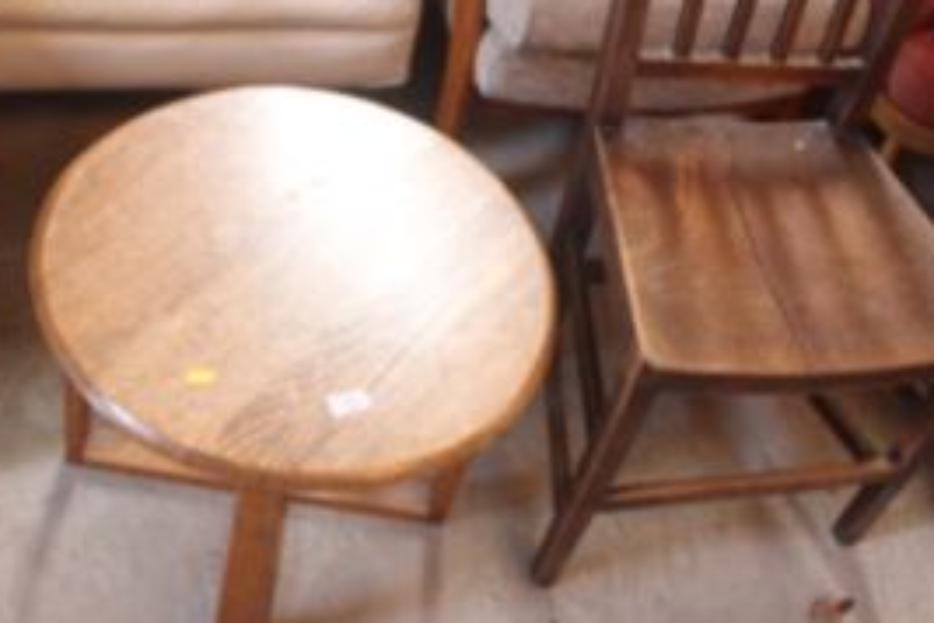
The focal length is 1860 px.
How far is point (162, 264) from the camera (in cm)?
191.8
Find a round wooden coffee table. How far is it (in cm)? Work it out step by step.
Location: (285, 313)
Endpoints: (33, 278), (550, 341)
Apparent size = sqrt((550 - 33)**2 + (341 - 278)**2) = 521 px
True size ~ 53.7 cm
Distance from the camera = focal length * true size / apparent size = 1860 * 53.7 / 521 = 191.7 cm
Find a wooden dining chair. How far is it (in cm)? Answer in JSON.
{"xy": [764, 194], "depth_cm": 216.9}
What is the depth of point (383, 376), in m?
1.86
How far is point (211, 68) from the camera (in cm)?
242.3
